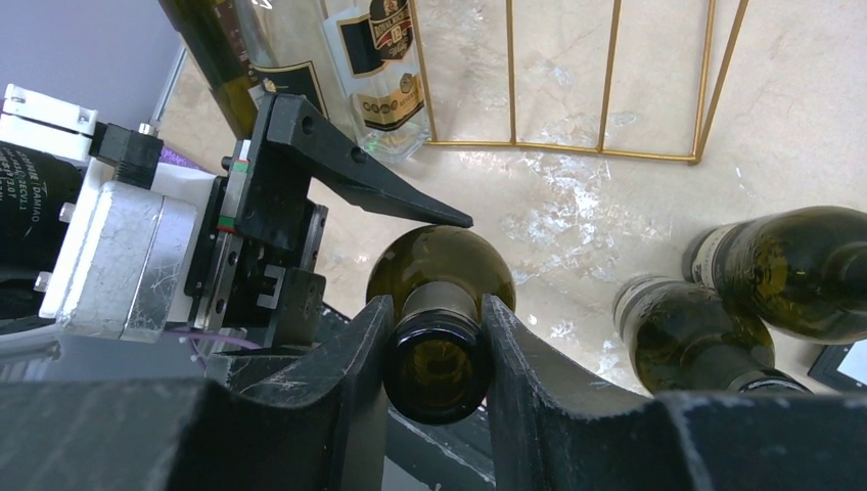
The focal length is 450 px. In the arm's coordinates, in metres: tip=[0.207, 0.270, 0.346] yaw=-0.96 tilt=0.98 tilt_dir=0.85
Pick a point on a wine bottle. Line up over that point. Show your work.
Wine bottle: pixel (699, 347)
Where the gripper would land: (436, 330)
Offset right in the image ≈ 0.099 m
Offset up in the image ≈ -0.013 m
Image right, in the arm's axes = (cos(yaw), sin(yaw)) = (cos(-0.96), sin(-0.96)) = (0.574, -0.819)
Image up, in the arm's axes = (-sin(yaw), cos(yaw)) = (0.819, 0.574)
Move = offset right * image right + offset up * image up = 0.099 * (0.574, -0.819) + (-0.013) * (0.819, 0.574) = (0.046, -0.089) m
New position = tip + move = (0.207, 0.270) + (0.046, -0.089) = (0.253, 0.181) m
Length of the move = sqrt(0.046^2 + (-0.089)^2) = 0.100 m
Already lined up (within 0.02 m)? 0.100 >= 0.02, so no
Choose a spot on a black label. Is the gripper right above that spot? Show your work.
Black label: pixel (290, 79)
Where the gripper would land: (436, 330)
Offset right in the image ≈ -0.210 m
Offset up in the image ≈ 0.218 m
Image right, in the arm's axes = (cos(yaw), sin(yaw)) = (cos(-0.96), sin(-0.96)) = (0.574, -0.819)
Image up, in the arm's axes = (-sin(yaw), cos(yaw)) = (0.819, 0.574)
Move = offset right * image right + offset up * image up = -0.210 * (0.574, -0.819) + 0.218 * (0.819, 0.574) = (0.058, 0.297) m
New position = tip + move = (0.207, 0.270) + (0.058, 0.297) = (0.265, 0.567) m
Length of the move = sqrt(0.058^2 + 0.297^2) = 0.303 m
Lined up (within 0.02 m)? 0.303 >= 0.02, so no
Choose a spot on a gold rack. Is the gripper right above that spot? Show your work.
Gold rack: pixel (702, 117)
Where the gripper would land: (436, 330)
Offset right in the image ≈ 0.153 m
Offset up in the image ≈ 0.185 m
Image right, in the arm's axes = (cos(yaw), sin(yaw)) = (cos(-0.96), sin(-0.96)) = (0.574, -0.819)
Image up, in the arm's axes = (-sin(yaw), cos(yaw)) = (0.819, 0.574)
Move = offset right * image right + offset up * image up = 0.153 * (0.574, -0.819) + 0.185 * (0.819, 0.574) = (0.239, -0.019) m
New position = tip + move = (0.207, 0.270) + (0.239, -0.019) = (0.446, 0.251) m
Length of the move = sqrt(0.239^2 + (-0.019)^2) = 0.240 m
Lined up (within 0.02 m)? 0.240 >= 0.02, so no
